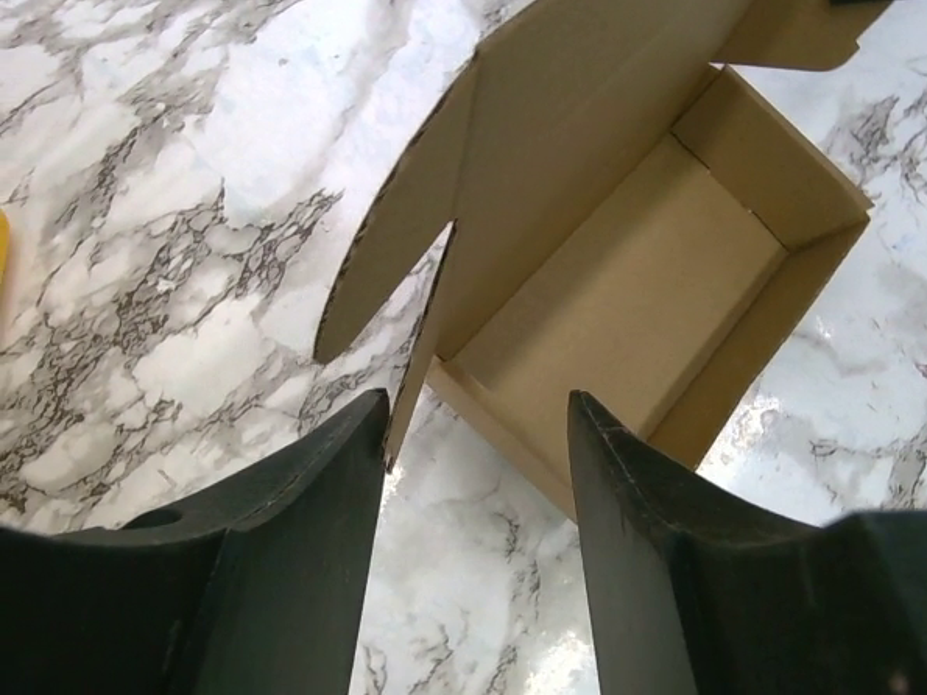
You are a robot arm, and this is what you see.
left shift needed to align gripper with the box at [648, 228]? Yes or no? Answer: No
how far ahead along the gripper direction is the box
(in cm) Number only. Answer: 14.6
